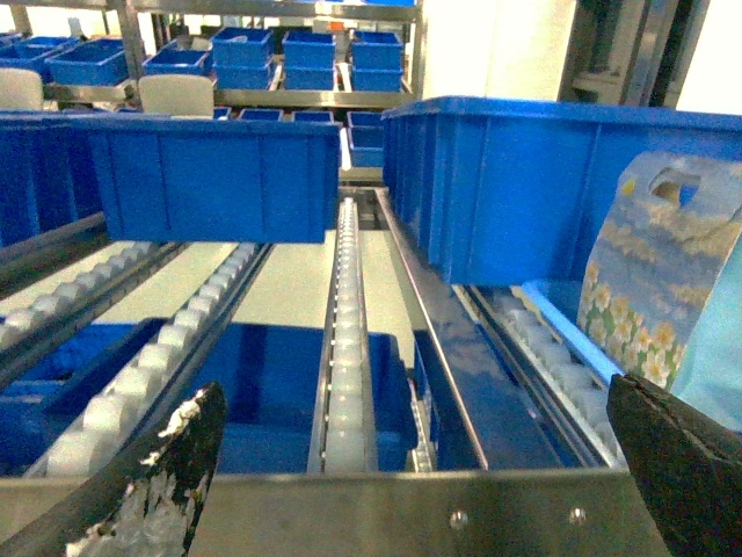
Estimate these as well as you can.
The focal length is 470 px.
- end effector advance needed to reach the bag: 161 mm
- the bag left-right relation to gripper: right
